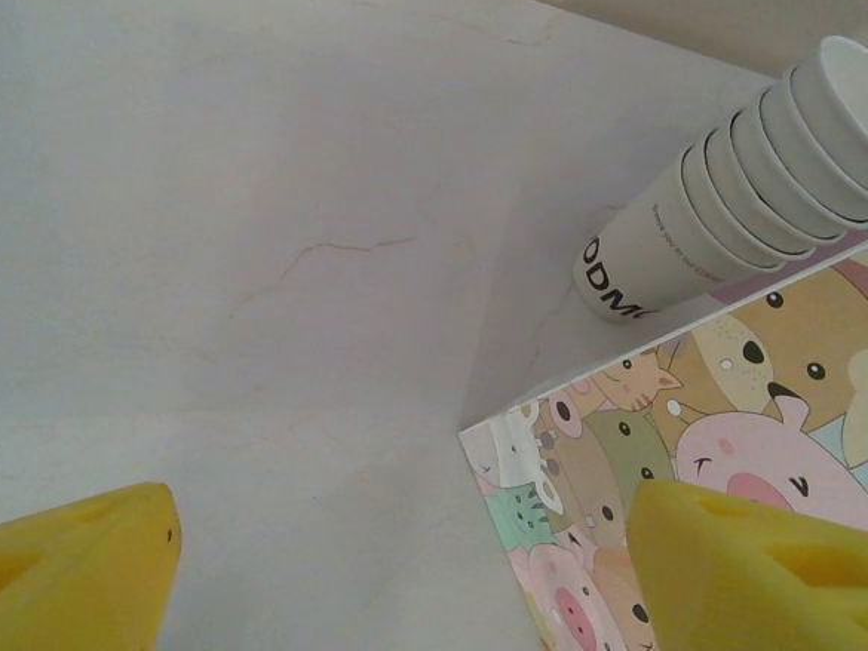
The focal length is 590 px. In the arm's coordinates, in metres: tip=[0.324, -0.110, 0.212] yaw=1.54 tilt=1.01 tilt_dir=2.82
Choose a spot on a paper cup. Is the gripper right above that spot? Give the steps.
Paper cup: at (655, 257)
Going straight down, the gripper lands at: (219, 576)
Gap right in the picture ≈ 0.219 m
Gap up in the picture ≈ 0.170 m
Picture right, in the arm's axes = (cos(yaw), sin(yaw)) = (cos(1.54), sin(1.54)) = (0.031, 1.000)
Picture up, in the arm's axes = (-sin(yaw), cos(yaw)) = (-1.000, 0.031)
Move = gap right · picture right + gap up · picture up = 0.219 · (0.031, 1.000) + 0.170 · (-1.000, 0.031) = (-0.163, 0.224) m
Target = tip + move = (0.324, -0.110) + (-0.163, 0.224) = (0.161, 0.114) m
Length of the move = √((-0.163)² + 0.224²) = 0.277 m
Lined up (within 0.02 m)? 0.277 ≥ 0.02, so no
